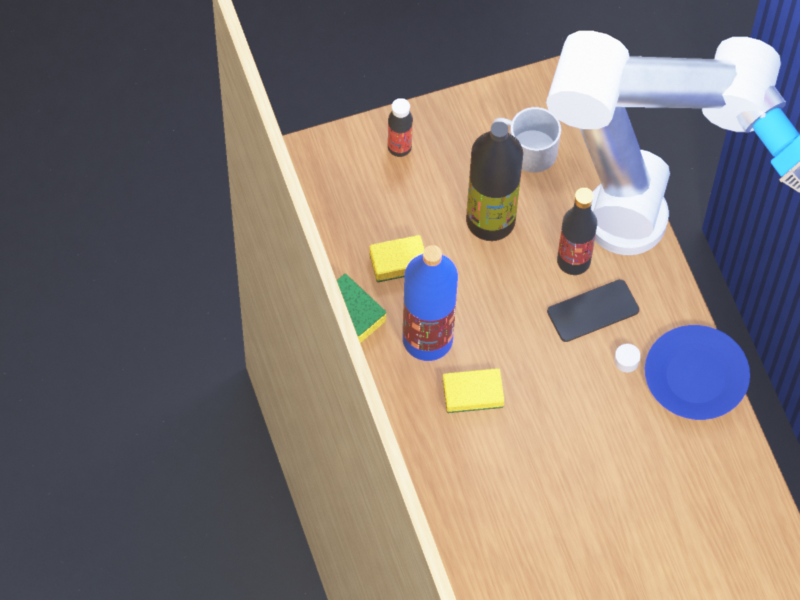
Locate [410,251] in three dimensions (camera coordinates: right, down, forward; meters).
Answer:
(0.018, -0.084, 4.412)

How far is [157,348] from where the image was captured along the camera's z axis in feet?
17.65

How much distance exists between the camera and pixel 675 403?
14.147ft

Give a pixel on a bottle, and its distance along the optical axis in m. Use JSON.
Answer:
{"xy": [577, 235], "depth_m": 4.307}

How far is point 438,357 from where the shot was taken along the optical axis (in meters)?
4.35

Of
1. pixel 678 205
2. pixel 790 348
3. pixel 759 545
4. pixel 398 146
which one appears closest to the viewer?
pixel 759 545

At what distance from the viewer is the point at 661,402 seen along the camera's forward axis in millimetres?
4303

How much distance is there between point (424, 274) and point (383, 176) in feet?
1.44

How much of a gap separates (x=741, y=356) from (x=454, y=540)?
596mm

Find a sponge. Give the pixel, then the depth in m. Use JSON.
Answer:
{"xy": [473, 390], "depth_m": 4.300}

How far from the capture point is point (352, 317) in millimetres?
4351

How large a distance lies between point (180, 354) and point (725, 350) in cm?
144.2

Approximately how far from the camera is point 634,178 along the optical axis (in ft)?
14.11

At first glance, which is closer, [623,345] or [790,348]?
[623,345]

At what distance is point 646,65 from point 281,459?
4.713ft

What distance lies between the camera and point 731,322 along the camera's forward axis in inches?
213.64

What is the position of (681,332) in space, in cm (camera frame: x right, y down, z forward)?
(48.5, 5.6, 436.7)

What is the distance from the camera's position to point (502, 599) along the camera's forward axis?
416.0cm

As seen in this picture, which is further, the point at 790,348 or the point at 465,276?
the point at 790,348
